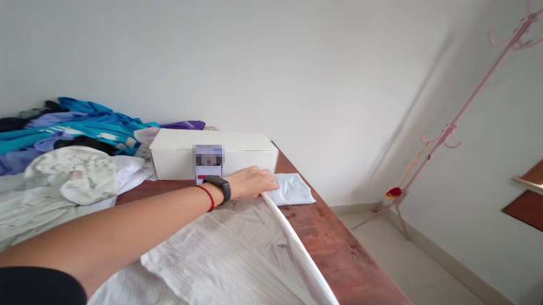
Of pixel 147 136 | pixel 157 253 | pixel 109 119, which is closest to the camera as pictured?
pixel 157 253

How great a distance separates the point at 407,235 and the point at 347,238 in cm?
135.3

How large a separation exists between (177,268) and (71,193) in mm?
307

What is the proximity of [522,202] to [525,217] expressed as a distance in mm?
95

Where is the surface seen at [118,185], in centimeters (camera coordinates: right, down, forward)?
(-36.4, 10.9, 53.3)

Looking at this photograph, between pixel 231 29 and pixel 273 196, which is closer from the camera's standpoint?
pixel 273 196

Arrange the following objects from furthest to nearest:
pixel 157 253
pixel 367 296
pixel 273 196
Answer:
pixel 273 196 > pixel 157 253 > pixel 367 296

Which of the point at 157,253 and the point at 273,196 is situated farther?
the point at 273,196

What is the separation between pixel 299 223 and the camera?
486 mm

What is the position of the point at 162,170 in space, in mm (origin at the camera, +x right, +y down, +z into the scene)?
(-296, 71, 615)

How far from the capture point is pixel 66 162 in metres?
0.572

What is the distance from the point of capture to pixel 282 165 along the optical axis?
2.668ft

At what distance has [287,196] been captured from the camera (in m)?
0.562

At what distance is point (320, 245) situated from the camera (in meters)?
0.417

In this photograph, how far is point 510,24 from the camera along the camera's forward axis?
1041 millimetres

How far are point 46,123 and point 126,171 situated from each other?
14.17 inches

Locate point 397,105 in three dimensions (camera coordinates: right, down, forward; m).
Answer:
(0.685, -0.320, 1.227)

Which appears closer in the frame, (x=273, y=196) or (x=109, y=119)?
(x=273, y=196)

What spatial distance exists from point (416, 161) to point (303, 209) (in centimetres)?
106.0

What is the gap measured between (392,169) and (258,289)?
4.675 ft

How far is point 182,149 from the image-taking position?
1.949ft

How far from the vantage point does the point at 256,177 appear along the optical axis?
445 millimetres

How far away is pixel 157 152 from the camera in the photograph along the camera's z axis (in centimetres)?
59.3
